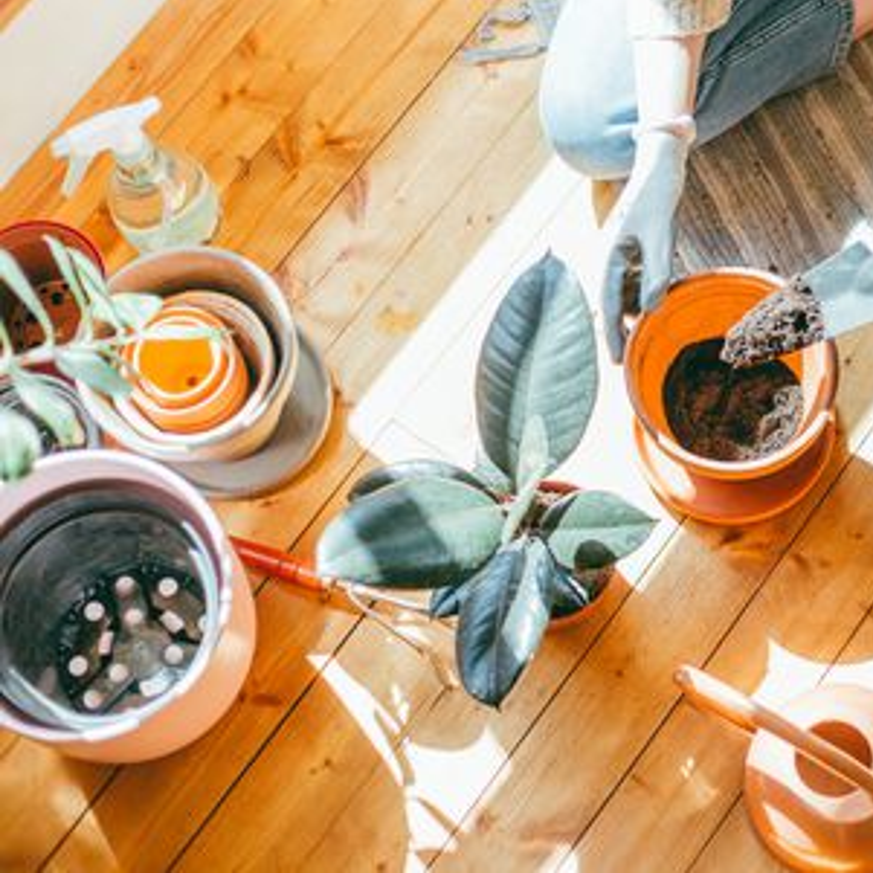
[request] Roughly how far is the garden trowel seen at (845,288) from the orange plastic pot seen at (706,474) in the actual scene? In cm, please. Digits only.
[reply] 17.5
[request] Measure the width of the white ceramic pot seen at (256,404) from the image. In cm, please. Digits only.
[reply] 16.4
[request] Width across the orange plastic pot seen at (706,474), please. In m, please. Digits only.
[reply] 0.162
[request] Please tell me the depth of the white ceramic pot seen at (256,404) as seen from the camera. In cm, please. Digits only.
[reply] 169.2
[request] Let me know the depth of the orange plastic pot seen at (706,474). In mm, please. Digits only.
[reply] 1683
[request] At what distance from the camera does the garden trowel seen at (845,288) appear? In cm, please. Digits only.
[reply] 164.7
